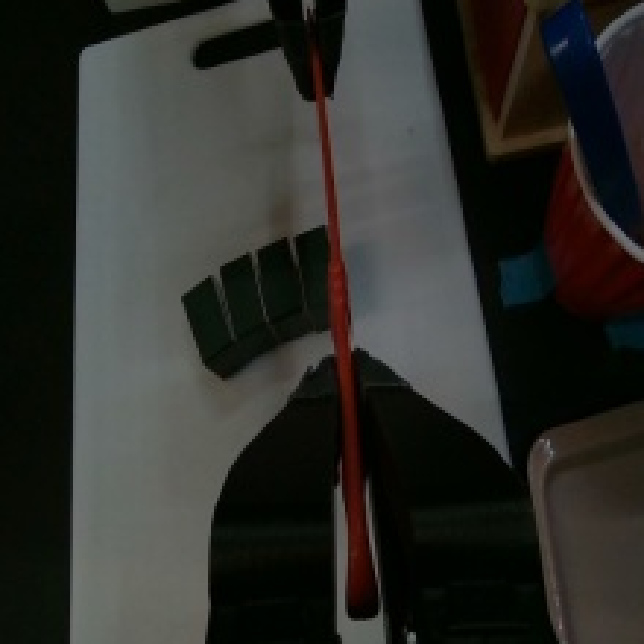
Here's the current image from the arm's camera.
Which is the closer of the two, point (343, 335) or point (218, 586)? Point (218, 586)
Tell me the distance from the viewpoint to point (434, 232). A rough figure will do. Approx. 31 cm
So how much further back is point (455, 300) than point (279, 484), then? A rough figure will do. Approx. 22 cm
how far between point (279, 484) and point (510, 624)
A rough figure will do. Approx. 4 cm
Which is nearer in depth, point (16, 540) or point (510, 624)? Point (510, 624)
